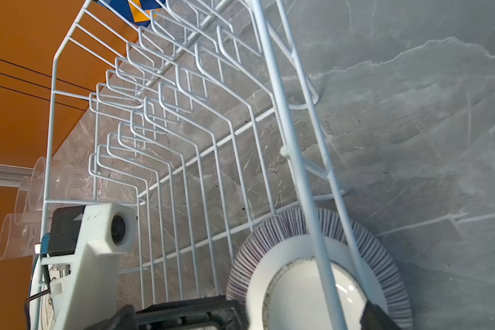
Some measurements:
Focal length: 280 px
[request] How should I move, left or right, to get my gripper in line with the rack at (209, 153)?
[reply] left
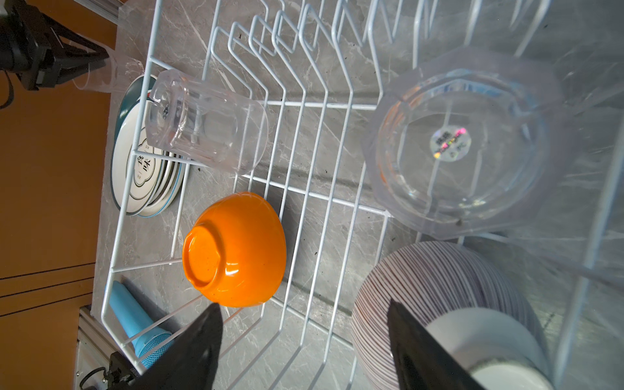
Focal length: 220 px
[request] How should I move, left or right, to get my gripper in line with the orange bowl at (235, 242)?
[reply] left
